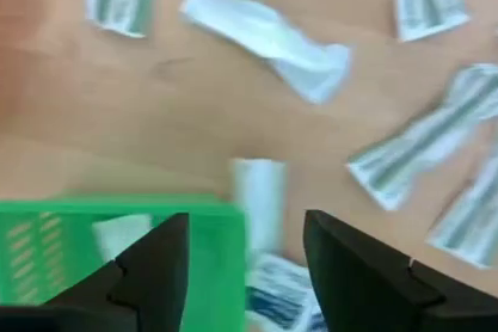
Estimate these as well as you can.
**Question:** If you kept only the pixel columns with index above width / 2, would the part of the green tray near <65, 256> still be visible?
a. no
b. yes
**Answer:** a. no

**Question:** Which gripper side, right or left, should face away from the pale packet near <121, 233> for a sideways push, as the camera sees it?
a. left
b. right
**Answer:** b. right

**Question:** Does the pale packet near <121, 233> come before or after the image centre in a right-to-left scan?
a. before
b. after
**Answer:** b. after

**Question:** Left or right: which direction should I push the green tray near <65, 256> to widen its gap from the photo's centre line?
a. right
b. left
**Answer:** b. left

